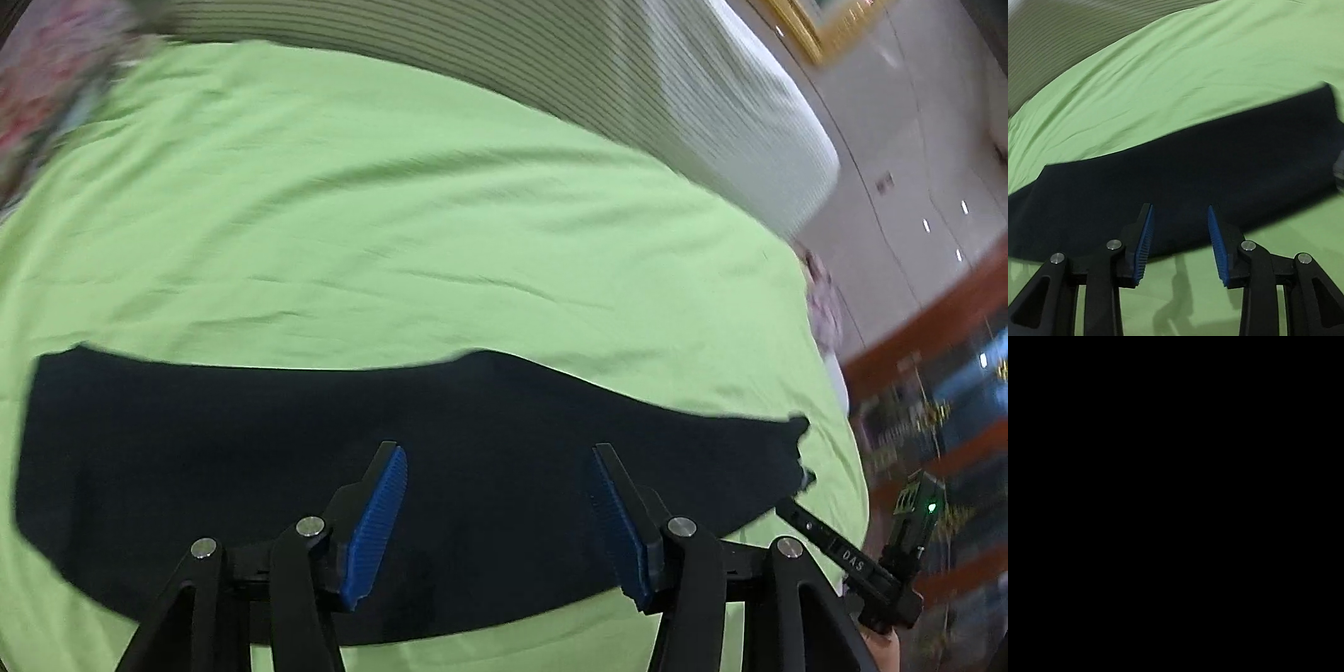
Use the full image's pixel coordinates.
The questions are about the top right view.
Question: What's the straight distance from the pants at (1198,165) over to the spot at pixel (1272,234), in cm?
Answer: Roughly 10.1 cm.

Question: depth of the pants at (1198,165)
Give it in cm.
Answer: Roughly 20.1 cm.

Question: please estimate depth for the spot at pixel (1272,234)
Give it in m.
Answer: Roughly 0.151 m.

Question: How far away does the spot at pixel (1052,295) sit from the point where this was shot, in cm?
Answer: Roughly 4.9 cm.

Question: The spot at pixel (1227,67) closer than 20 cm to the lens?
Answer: No.

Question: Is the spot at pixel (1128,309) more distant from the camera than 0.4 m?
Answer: No.

